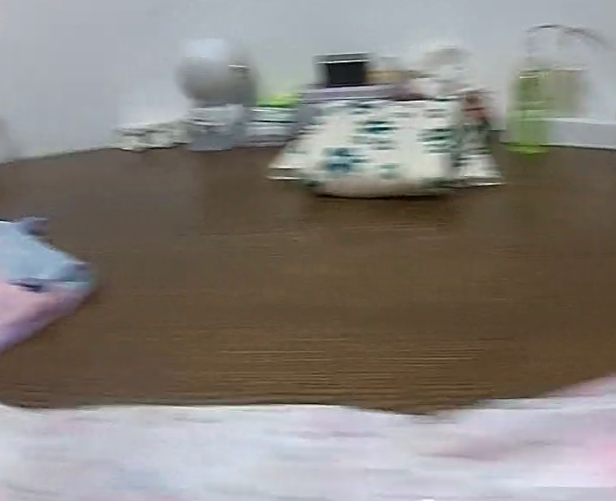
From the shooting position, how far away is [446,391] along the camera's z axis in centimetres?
29.1

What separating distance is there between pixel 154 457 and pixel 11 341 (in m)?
0.18

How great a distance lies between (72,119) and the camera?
2.843 ft

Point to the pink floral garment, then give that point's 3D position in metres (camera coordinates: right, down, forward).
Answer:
[226,468], at (-0.033, 0.087, 0.247)

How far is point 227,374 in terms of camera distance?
1.059 feet

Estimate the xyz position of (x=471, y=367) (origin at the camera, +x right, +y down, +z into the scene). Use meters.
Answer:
(0.081, 0.056, 0.308)

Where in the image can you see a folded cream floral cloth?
(386, 154)

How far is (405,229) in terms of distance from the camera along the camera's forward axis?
1.553 ft

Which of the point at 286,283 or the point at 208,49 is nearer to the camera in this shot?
the point at 286,283

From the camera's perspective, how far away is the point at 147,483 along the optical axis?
9.55 inches

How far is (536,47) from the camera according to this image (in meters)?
0.68

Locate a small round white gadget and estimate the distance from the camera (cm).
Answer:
(213, 76), 73.1 cm

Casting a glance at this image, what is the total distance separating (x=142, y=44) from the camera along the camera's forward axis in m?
0.80

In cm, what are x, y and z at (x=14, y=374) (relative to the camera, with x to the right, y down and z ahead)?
(-17.1, 6.6, 34.2)

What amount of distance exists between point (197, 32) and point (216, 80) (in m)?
0.10

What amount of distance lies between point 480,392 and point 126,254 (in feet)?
0.99

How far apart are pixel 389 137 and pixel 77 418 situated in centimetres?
36.0

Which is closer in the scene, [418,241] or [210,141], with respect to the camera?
[418,241]

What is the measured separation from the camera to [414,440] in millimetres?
250

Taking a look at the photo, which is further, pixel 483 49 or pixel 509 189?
pixel 483 49
